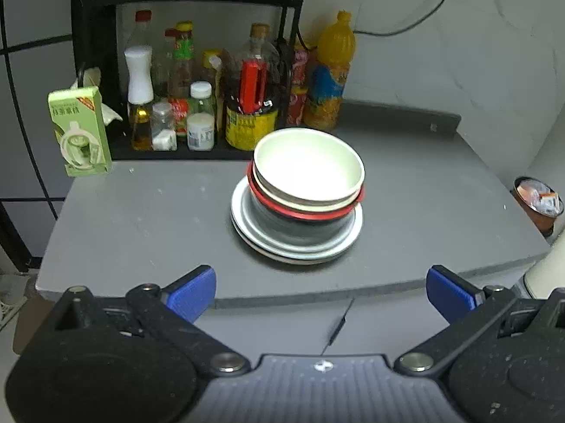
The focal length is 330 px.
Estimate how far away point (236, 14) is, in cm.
59.9
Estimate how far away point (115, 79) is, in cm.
59.2
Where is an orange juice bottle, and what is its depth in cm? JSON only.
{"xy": [336, 41], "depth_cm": 62.6}
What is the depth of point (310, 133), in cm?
49.1
